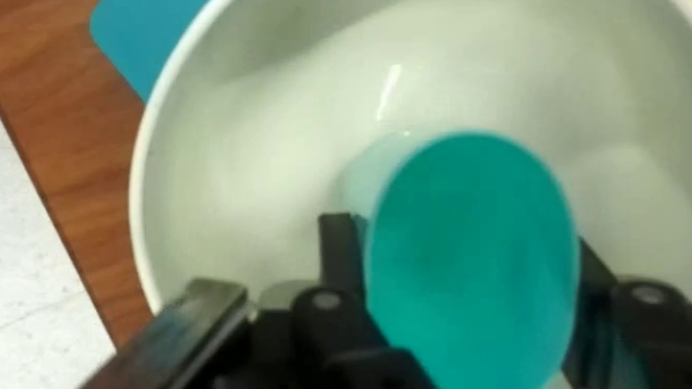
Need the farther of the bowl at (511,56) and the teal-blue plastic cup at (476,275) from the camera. Looks like the bowl.
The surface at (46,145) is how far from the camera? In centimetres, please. 21.2 cm or so.
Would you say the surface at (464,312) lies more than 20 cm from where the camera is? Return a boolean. False
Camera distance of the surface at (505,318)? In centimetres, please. Depth: 14.7 cm.
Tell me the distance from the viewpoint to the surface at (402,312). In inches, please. 5.8 in from the camera.
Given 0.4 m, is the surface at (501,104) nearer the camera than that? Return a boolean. True
